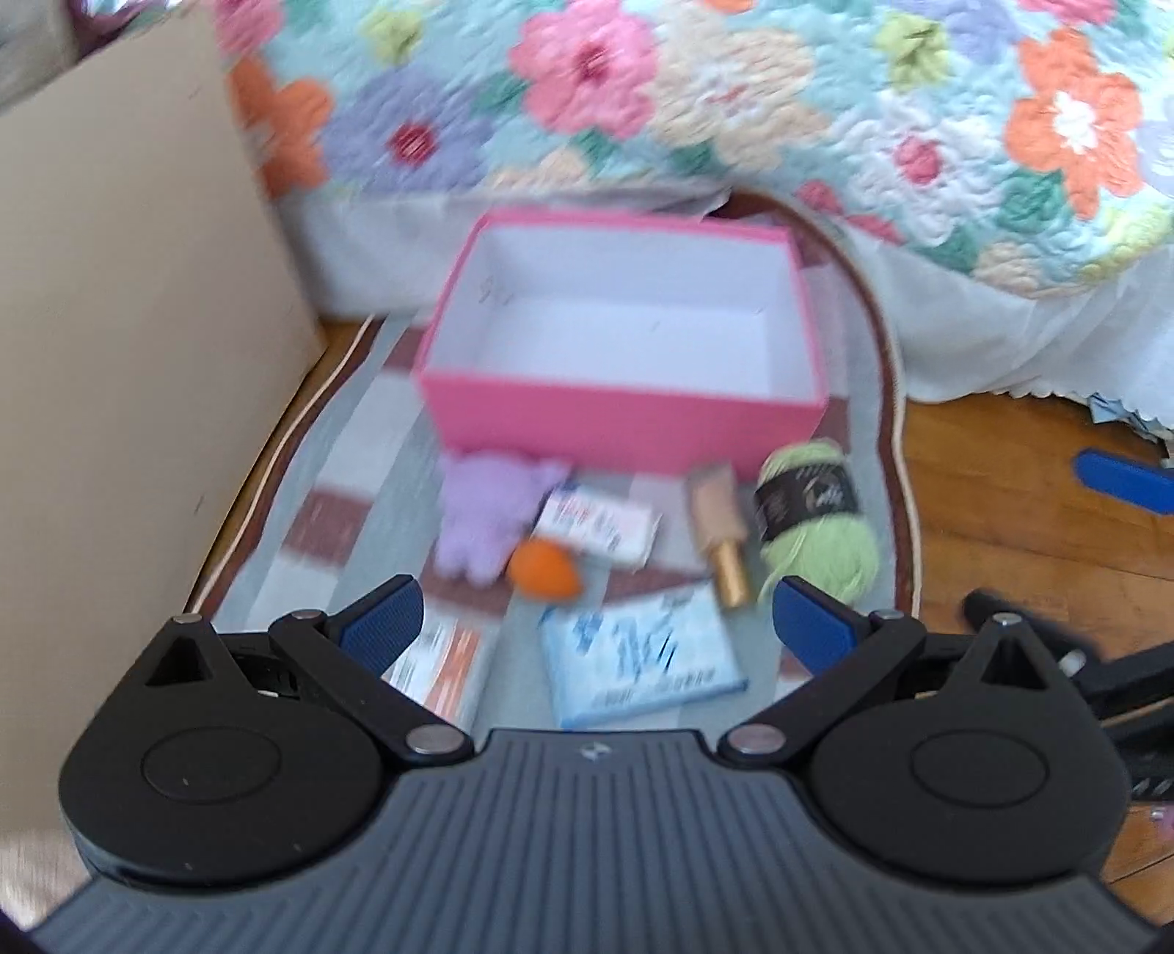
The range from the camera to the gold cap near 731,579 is 0.371 m.
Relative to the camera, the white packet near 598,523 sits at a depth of 0.398 m.
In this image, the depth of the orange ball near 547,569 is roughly 0.368 m.
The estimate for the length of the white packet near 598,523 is 0.086 m.
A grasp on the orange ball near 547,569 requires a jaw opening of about 0.053 m.
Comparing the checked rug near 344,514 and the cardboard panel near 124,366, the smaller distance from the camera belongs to the cardboard panel.
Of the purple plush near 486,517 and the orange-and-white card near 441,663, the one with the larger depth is the purple plush.
